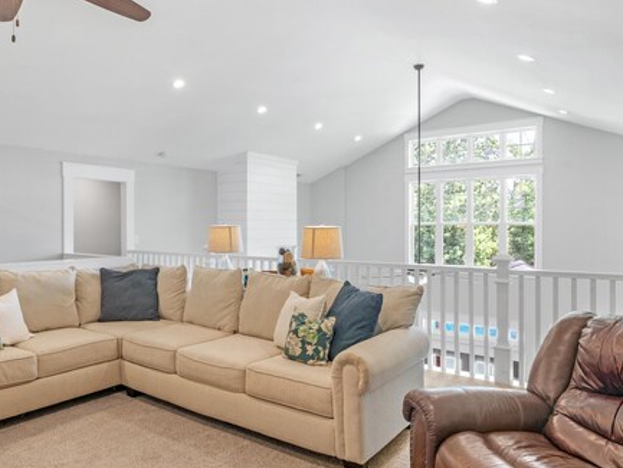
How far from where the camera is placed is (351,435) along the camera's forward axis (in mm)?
2709

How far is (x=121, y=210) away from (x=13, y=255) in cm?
155

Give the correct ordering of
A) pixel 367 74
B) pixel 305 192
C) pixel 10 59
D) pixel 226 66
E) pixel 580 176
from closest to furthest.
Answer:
pixel 10 59
pixel 226 66
pixel 367 74
pixel 580 176
pixel 305 192

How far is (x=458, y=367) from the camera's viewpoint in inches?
168

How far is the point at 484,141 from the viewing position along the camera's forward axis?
851cm

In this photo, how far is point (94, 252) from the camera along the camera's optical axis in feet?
24.8

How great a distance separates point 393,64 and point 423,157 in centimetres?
330

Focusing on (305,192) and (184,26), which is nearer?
(184,26)

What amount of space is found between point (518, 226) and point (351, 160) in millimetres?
3129

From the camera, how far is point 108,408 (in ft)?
11.9

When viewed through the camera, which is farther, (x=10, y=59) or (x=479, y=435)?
(x=10, y=59)

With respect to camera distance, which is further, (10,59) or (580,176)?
(580,176)

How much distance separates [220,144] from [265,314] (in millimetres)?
3640

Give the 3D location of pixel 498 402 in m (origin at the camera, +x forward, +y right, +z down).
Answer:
(2.32, 0.82, 0.75)

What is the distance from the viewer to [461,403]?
223 cm

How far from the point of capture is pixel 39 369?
3.35 m

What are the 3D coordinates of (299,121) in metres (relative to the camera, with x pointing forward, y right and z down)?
(6.99, -0.18, -1.57)

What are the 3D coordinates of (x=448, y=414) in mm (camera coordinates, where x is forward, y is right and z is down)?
(2175, 569, 757)

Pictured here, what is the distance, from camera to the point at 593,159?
7.62m

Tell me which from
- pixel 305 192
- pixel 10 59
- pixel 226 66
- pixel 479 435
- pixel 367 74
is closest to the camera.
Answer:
pixel 479 435

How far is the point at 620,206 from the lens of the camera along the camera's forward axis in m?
7.46

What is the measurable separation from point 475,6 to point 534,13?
15.2 inches

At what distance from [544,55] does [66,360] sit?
445cm
